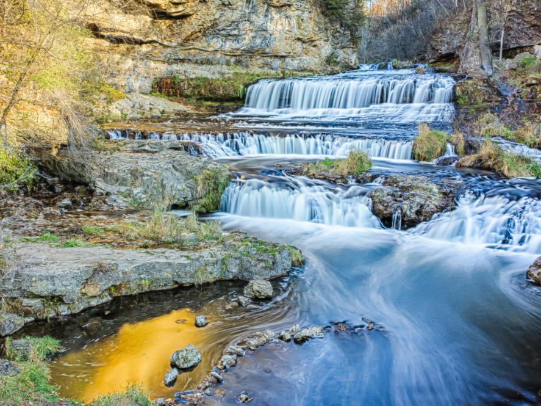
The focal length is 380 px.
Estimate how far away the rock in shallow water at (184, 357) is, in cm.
375.8
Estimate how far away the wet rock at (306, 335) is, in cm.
441.4
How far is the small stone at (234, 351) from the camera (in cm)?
399.0
